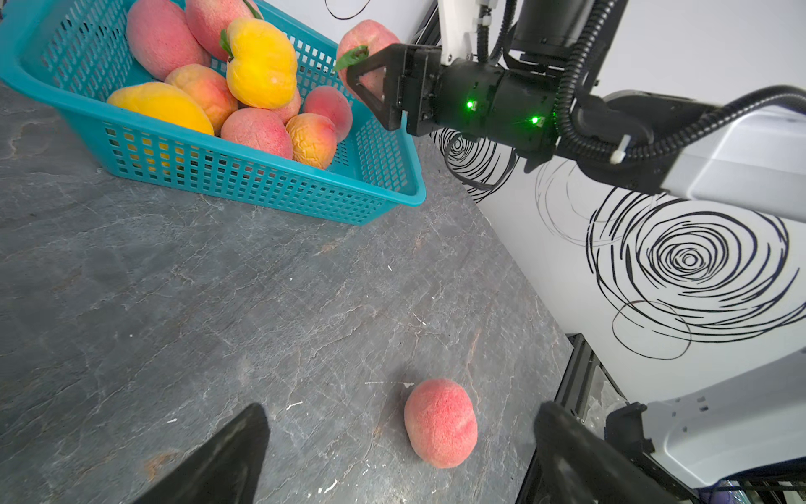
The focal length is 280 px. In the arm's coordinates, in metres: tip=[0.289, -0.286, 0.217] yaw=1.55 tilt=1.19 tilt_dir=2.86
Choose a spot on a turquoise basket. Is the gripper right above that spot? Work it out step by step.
Turquoise basket: pixel (262, 192)
Where the gripper would land: (261, 454)
Gap right in the image ≈ -0.071 m
Gap up in the image ≈ 0.221 m
Image right, in the arm's axes = (cos(yaw), sin(yaw)) = (cos(1.55), sin(1.55)) = (0.021, 1.000)
Image up, in the arm's axes = (-sin(yaw), cos(yaw)) = (-1.000, 0.021)
Move = gap right × image right + gap up × image up = -0.071 × (0.021, 1.000) + 0.221 × (-1.000, 0.021) = (-0.222, -0.066) m
Goal = tip + move = (0.289, -0.286) + (-0.222, -0.066) = (0.067, -0.352) m
Distance to move = √((-0.222)² + (-0.066)²) = 0.232 m
Lined up (within 0.02 m)? 0.232 ≥ 0.02, so no
